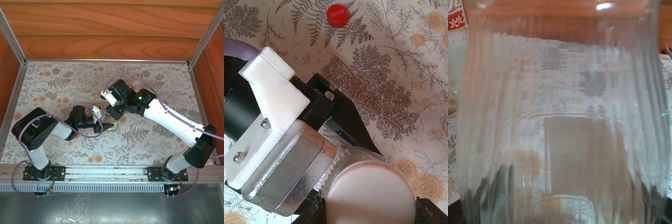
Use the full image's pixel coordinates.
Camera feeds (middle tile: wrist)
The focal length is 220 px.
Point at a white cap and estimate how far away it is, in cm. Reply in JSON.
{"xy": [369, 202], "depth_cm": 9.0}
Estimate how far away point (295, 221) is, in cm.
7.1
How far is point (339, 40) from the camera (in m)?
0.31
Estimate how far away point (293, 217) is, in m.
0.29
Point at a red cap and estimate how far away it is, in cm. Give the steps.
Position in the image: (337, 15)
Endpoints: (326, 15), (349, 15)
Size in the image = 349 - 326 = 23 px
True size ≈ 3.1 cm
Depth = focal length · true size / size in the image = 220 · 3.1 / 23 = 29.7 cm
